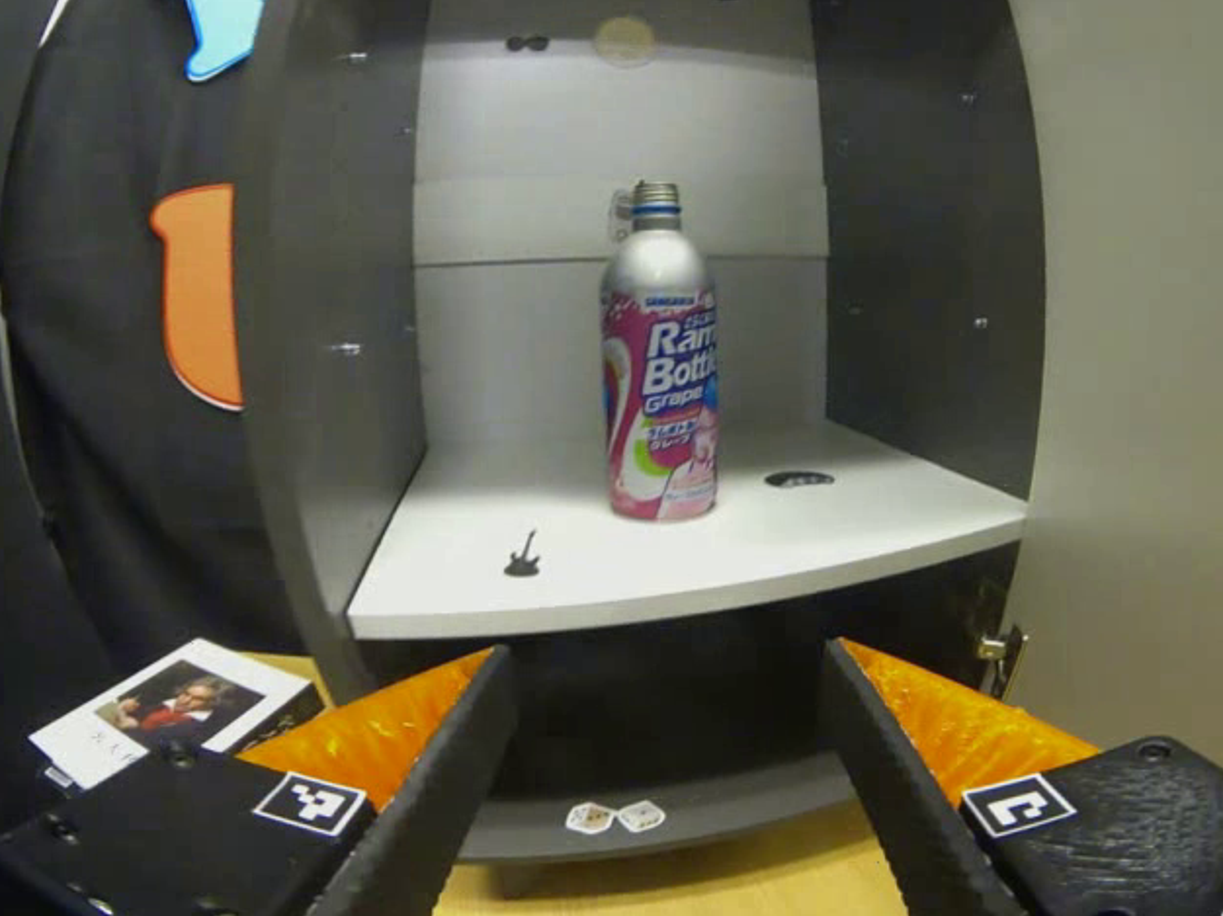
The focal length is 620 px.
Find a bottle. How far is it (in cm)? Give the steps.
Pixel: (661, 305)
Endpoints: (602, 353), (713, 349)
Apparent span = √((713 − 602)² + (353 − 349)²) = 111 px
Actual span ≈ 5.5 cm
Distance = focal length × actual span ÷ apparent span = 620 × 5.5 ÷ 111 = 30.7 cm
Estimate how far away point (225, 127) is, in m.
0.531
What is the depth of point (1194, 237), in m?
0.182
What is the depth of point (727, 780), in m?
0.308
